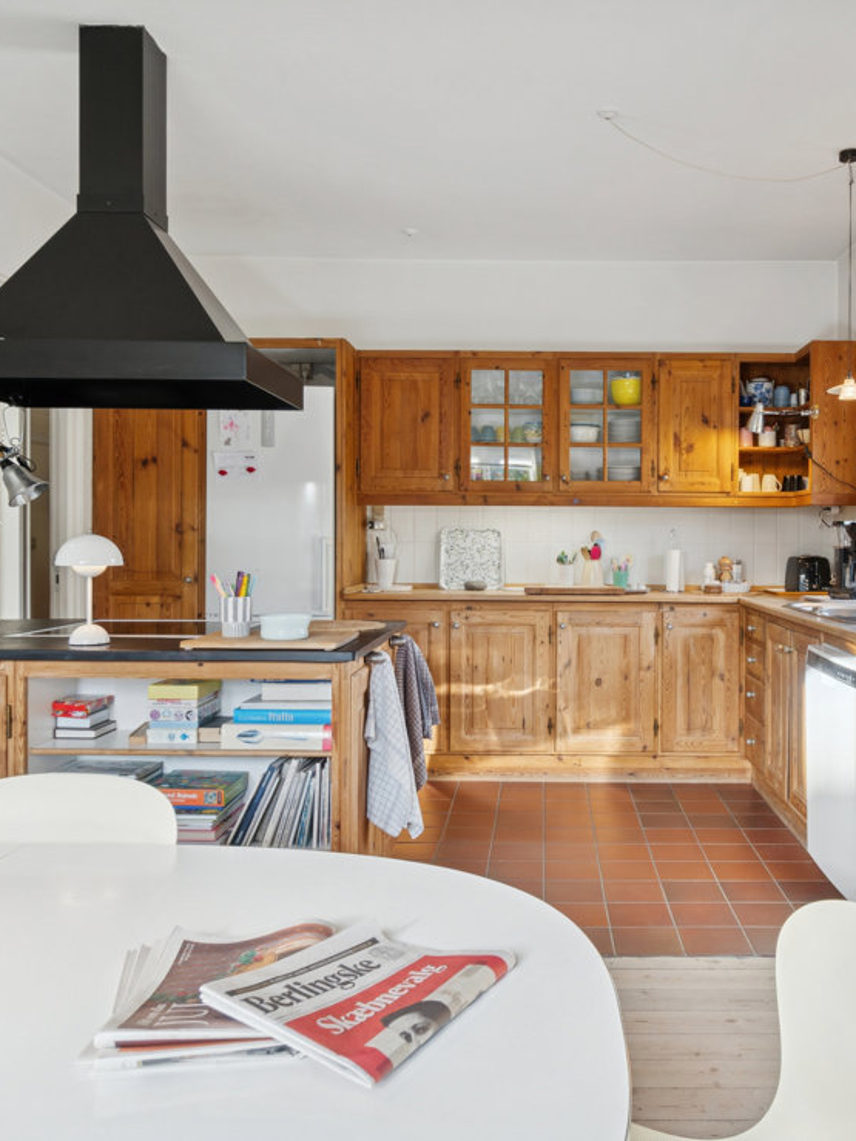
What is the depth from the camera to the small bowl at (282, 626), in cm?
247.0
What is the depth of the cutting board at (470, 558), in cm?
471.0
